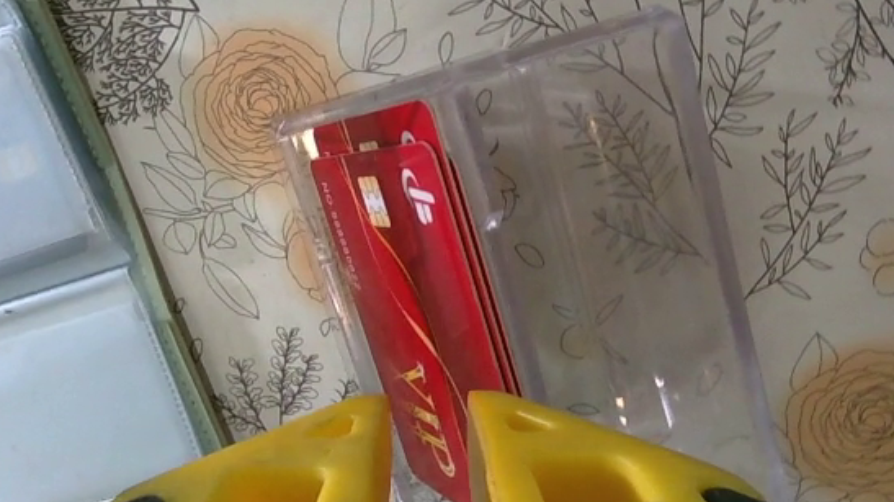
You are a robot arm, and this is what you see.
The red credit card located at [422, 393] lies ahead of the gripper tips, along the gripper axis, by 39 mm.
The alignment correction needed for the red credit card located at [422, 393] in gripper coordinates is 1 mm to the left and 31 mm down.
